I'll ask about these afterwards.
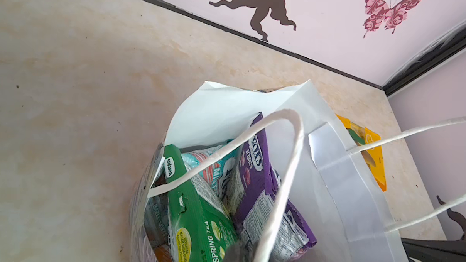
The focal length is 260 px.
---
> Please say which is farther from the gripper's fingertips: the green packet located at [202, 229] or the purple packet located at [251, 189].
the purple packet
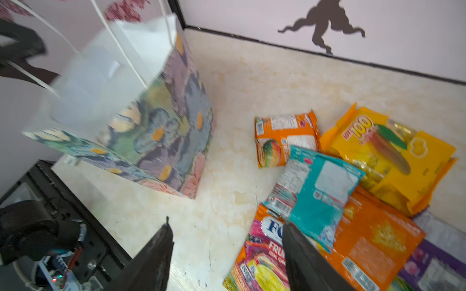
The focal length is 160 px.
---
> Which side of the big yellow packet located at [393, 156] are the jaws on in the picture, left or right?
left
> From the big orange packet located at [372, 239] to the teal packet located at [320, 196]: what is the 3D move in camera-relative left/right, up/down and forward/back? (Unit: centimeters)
left by 7.0 cm, up by 5.8 cm, forward by 2.8 cm
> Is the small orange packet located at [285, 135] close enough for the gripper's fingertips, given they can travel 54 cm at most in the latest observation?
yes
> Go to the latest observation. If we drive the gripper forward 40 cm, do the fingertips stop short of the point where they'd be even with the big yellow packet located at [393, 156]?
no
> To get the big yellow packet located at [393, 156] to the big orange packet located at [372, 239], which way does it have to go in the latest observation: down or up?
down
